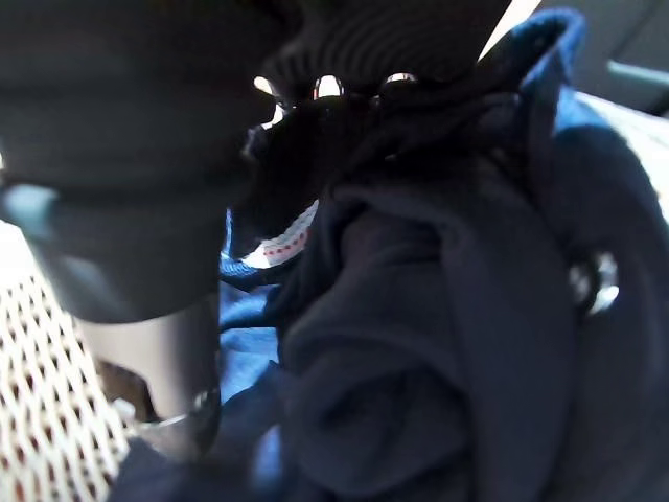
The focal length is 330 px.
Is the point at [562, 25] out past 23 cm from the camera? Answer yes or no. no
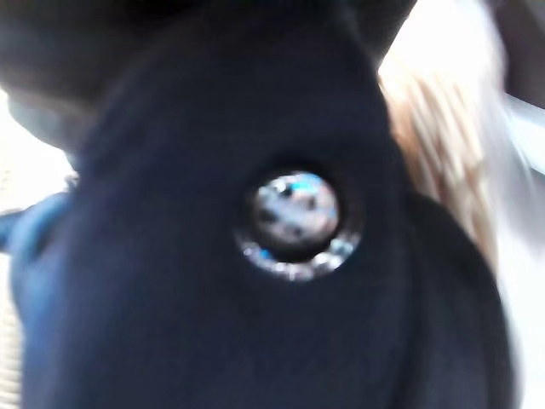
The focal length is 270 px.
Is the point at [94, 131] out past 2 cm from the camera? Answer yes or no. yes
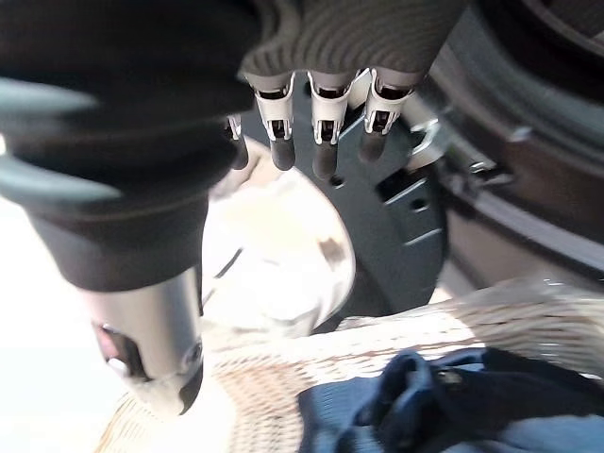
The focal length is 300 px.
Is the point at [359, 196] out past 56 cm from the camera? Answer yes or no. no
